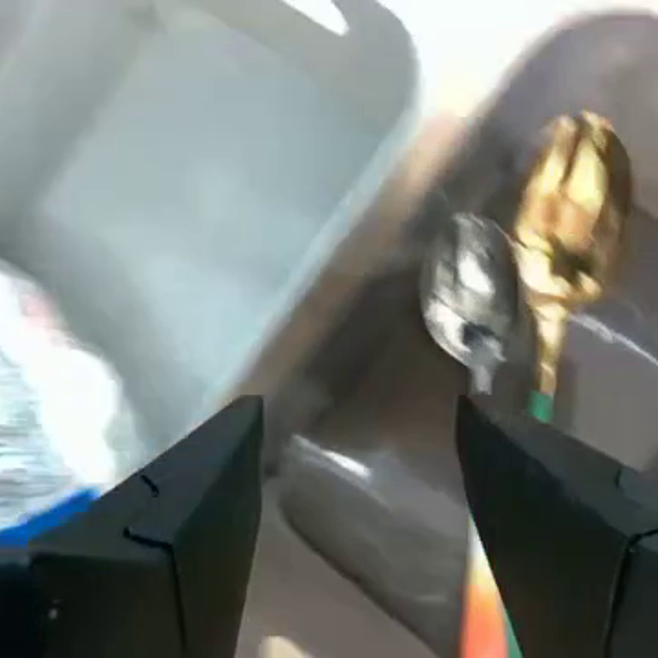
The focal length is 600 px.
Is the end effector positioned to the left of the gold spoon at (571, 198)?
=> Yes.
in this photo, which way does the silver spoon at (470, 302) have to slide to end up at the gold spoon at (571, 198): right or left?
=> Right.
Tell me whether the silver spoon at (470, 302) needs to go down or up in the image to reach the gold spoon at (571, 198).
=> Up.
